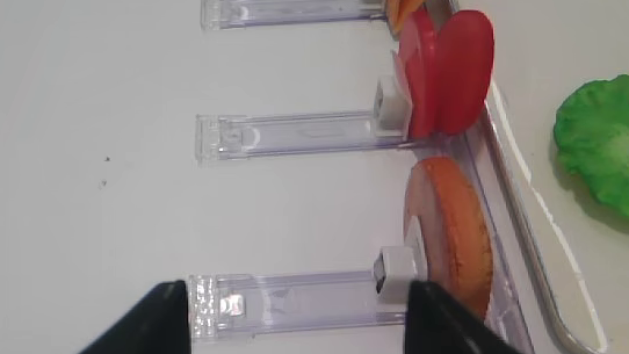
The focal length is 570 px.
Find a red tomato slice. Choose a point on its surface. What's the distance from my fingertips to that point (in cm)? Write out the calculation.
Where the fingertips would meet: pixel (298, 302), depth ≈ 12.1 cm
Red tomato slice: pixel (467, 35), depth ≈ 32.4 cm
Forward = object depth - fingertip depth = 32.4 - 12.1 = 20.3 cm
Right of the fingertips ≈ 9.7 cm
Down from the fingertips ≈ -10.5 cm
Total distance = sqrt(forward^2 + right^2 + down^2) = sqrt(20.3^2 + 9.7^2 + (-10.5)^2) = 24.8 cm
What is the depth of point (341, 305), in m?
0.326
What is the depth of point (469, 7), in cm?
47.5
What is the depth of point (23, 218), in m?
0.366
